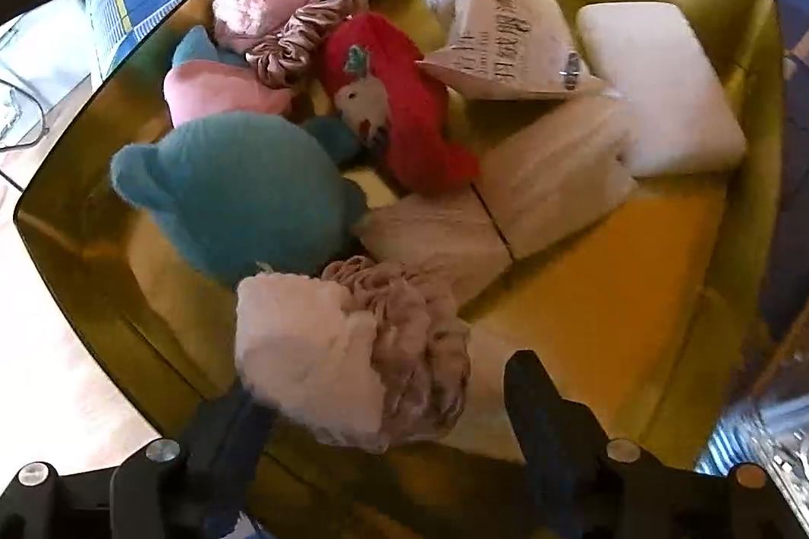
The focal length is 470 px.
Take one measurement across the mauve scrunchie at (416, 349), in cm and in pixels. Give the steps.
Actual size ≈ 5.0 cm
Opposite edges: (379, 262), (444, 431)
Size in the image = √((444 − 379)² + (431 − 262)²) = 181 px
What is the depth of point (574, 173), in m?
0.149
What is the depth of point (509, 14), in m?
0.171
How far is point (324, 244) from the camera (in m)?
0.153
